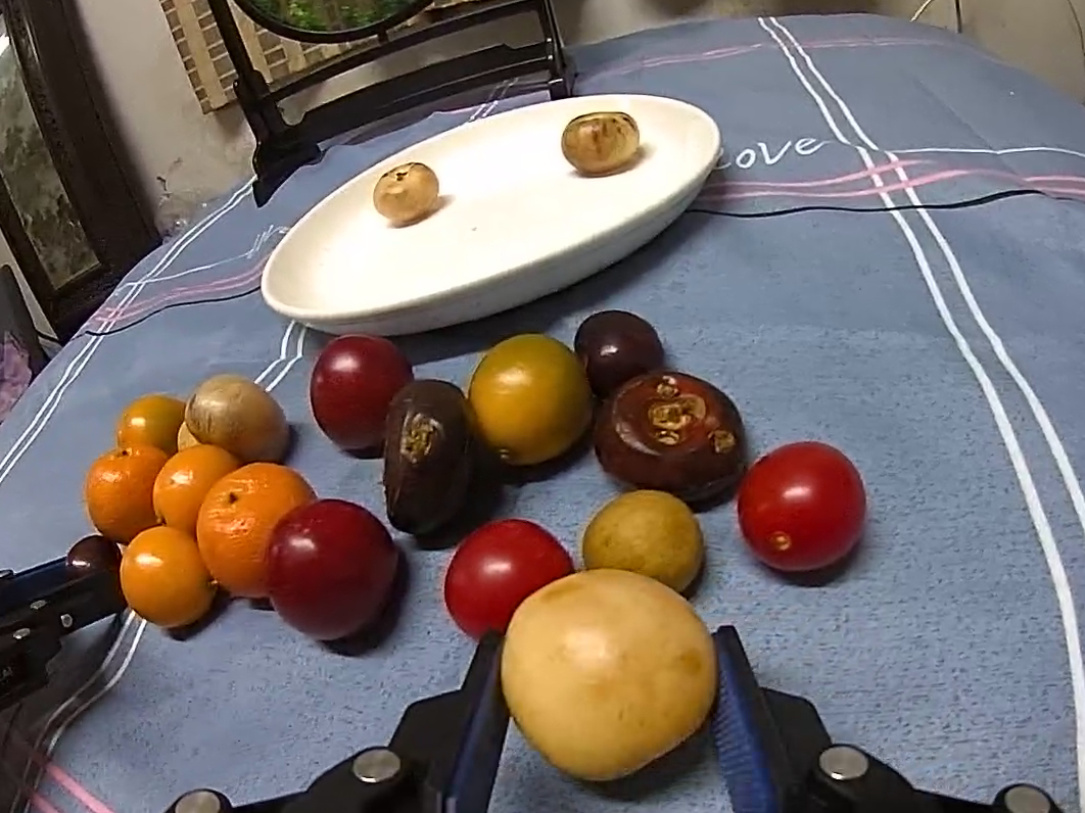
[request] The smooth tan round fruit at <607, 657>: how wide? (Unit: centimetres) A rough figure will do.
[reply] 4 cm
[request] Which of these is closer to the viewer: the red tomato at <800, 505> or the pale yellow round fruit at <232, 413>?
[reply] The red tomato
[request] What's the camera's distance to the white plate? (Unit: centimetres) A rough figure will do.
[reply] 30 cm
